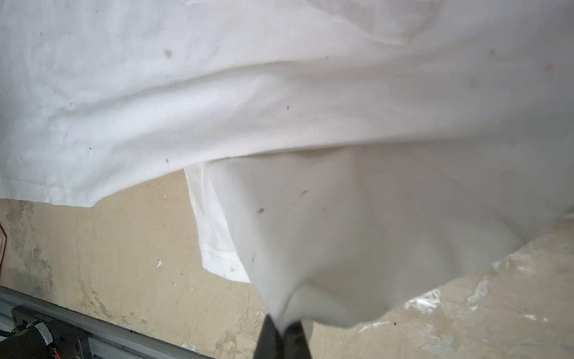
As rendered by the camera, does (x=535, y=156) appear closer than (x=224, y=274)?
Yes

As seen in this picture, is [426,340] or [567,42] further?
[426,340]

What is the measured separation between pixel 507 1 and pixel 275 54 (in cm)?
11.6

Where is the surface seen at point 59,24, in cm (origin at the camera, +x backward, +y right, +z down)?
(-25.3, -22.1, -14.1)

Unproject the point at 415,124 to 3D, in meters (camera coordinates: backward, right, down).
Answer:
(-0.140, 0.067, -0.027)

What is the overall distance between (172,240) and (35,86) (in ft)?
0.775

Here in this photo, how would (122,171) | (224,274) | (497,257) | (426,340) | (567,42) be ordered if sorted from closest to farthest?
(567,42) → (497,257) → (426,340) → (224,274) → (122,171)

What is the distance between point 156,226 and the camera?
0.247m

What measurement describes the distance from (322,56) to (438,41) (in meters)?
0.059

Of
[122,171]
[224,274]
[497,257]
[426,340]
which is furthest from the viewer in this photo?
[122,171]

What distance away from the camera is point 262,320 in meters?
0.213

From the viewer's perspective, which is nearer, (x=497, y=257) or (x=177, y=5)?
(x=497, y=257)

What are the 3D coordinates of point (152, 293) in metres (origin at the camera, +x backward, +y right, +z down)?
(-0.268, -0.138, 0.110)

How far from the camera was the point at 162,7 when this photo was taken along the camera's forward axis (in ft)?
0.650

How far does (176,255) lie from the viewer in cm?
24.3

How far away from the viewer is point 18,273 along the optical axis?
0.401 metres

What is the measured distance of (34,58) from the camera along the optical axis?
28.2 cm

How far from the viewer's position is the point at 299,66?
16.4cm

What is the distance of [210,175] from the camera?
0.644ft

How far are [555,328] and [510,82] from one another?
116 mm

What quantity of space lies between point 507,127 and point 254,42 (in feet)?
0.478

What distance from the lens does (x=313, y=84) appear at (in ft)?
0.524

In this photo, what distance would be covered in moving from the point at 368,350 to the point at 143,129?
23.9 centimetres
